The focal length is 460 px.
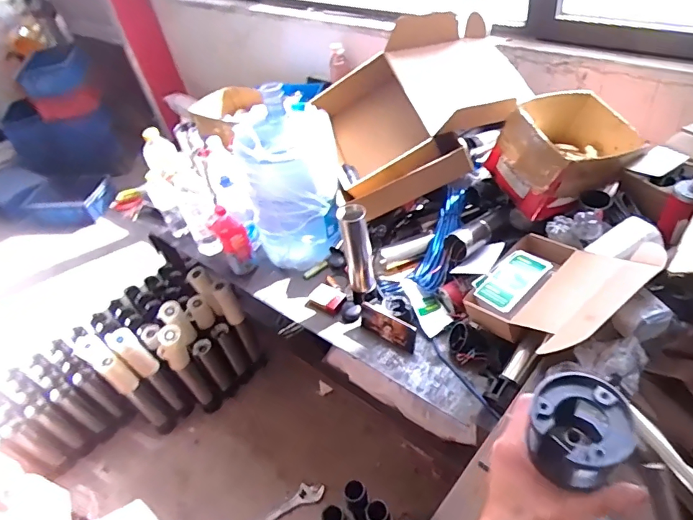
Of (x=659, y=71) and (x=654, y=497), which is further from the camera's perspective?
(x=659, y=71)

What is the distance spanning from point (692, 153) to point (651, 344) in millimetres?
611

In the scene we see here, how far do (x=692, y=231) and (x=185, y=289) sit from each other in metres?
1.669

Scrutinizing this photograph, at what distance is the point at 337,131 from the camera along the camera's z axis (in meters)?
1.483

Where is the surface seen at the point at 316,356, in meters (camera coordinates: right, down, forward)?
(-0.113, 0.376, 1.833)

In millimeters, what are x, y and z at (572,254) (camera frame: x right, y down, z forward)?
(526, -14, 1037)

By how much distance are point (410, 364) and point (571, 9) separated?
1.269 metres

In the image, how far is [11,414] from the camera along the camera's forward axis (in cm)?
155.1

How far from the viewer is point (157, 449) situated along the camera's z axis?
1.694 meters

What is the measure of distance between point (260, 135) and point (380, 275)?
0.491 meters

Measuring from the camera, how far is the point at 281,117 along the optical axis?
1250 mm

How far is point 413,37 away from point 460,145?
1.539 feet

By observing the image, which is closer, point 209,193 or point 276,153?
point 276,153

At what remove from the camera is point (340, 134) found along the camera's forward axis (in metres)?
1.488

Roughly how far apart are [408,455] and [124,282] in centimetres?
177.2

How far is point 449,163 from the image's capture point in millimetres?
1192

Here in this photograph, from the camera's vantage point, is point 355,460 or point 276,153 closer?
point 276,153

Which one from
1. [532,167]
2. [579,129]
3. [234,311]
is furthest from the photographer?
[234,311]

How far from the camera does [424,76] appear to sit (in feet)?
4.459

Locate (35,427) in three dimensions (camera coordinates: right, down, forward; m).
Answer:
(-1.013, 0.547, 1.620)

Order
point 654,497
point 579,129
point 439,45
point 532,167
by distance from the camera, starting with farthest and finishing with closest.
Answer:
point 439,45 → point 579,129 → point 532,167 → point 654,497

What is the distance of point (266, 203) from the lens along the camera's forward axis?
4.236 ft

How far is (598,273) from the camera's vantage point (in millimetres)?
937
